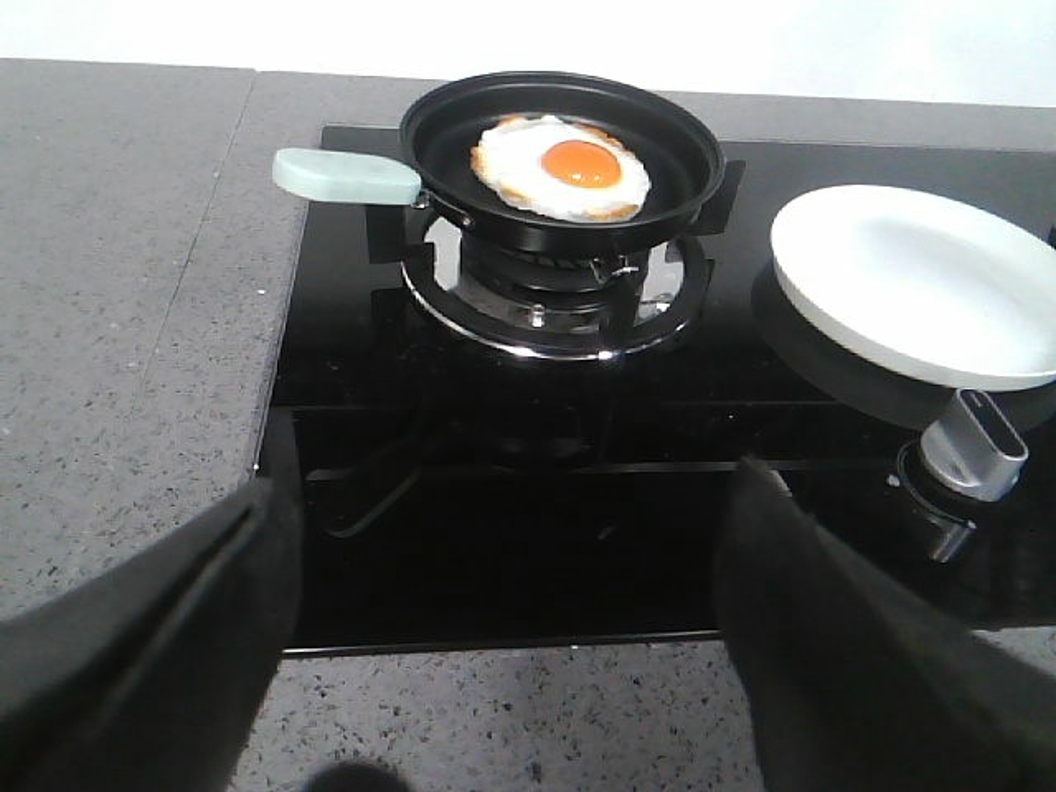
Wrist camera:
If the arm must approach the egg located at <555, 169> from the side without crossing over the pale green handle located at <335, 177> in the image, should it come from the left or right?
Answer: right
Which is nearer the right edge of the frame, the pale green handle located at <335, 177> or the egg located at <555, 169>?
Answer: the egg
